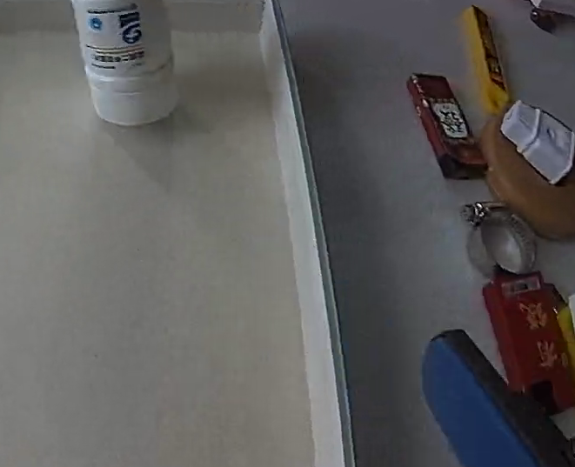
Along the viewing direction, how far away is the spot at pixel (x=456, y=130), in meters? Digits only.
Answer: 0.269
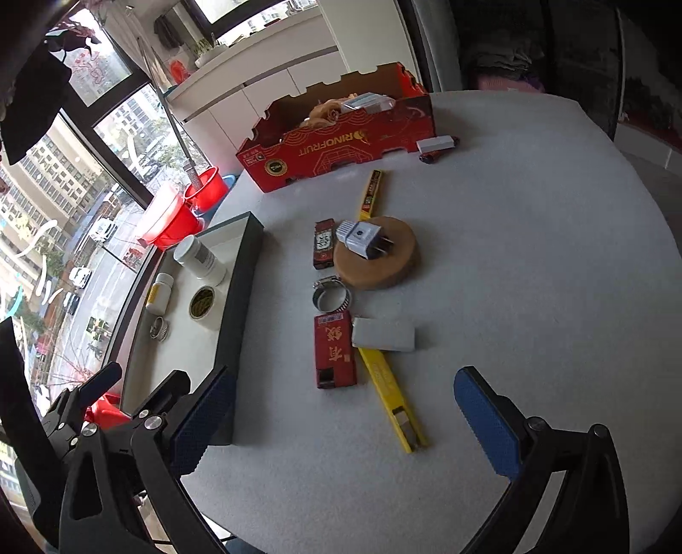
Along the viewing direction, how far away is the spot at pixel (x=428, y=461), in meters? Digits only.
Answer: 0.159
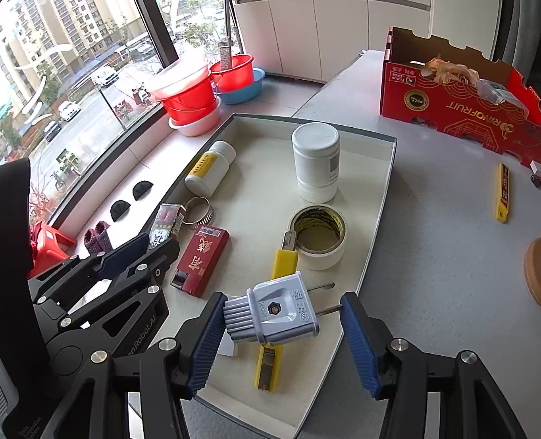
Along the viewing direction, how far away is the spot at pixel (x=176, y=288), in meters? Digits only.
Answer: 0.205
